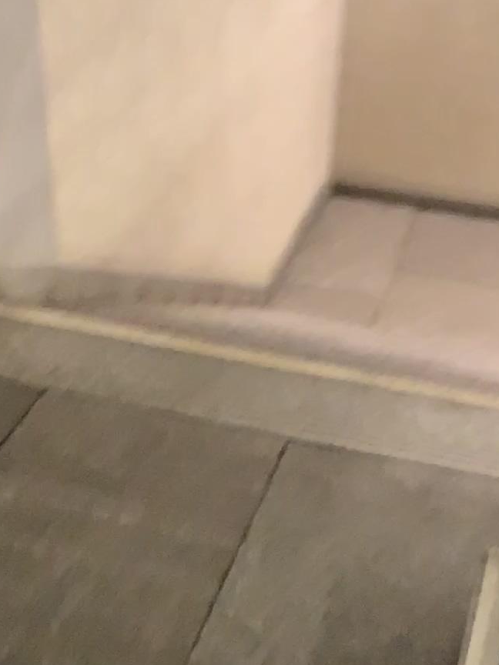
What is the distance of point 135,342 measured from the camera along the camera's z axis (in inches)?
112

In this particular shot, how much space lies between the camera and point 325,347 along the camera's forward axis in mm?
2922

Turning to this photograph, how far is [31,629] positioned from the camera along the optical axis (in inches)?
81.6

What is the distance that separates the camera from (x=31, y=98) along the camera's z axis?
298 centimetres

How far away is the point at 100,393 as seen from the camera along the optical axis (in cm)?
268

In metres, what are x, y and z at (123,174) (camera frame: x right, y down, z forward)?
(-0.42, -0.52, 4.10)

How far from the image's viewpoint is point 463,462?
247 centimetres

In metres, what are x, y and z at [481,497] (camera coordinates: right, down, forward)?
(0.46, 0.33, 2.42)

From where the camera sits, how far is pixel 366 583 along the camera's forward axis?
219cm

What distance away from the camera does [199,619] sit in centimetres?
211

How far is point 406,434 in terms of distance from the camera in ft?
8.32
